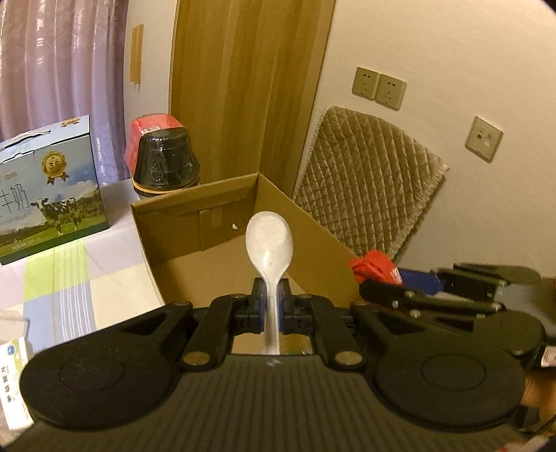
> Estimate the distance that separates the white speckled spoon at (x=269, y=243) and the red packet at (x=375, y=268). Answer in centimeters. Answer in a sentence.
A string stretched from the white speckled spoon at (x=269, y=243) to the red packet at (x=375, y=268) would measure 9.1 cm.
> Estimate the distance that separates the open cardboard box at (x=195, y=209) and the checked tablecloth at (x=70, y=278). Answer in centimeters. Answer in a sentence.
A string stretched from the open cardboard box at (x=195, y=209) to the checked tablecloth at (x=70, y=278) would measure 25.5 cm.
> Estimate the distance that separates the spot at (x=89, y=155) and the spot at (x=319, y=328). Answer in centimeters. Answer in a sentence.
A string stretched from the spot at (x=89, y=155) to the spot at (x=319, y=328) would measure 42.4 cm.
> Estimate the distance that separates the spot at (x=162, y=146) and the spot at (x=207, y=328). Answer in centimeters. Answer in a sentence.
A string stretched from the spot at (x=162, y=146) to the spot at (x=207, y=328) would measure 37.5 cm.
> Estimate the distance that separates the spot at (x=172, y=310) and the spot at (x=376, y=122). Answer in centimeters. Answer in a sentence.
A string stretched from the spot at (x=172, y=310) to the spot at (x=376, y=122) would measure 70.2 cm.
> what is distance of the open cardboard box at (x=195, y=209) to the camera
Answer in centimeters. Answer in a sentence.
The depth of the open cardboard box at (x=195, y=209) is 37.2 cm.
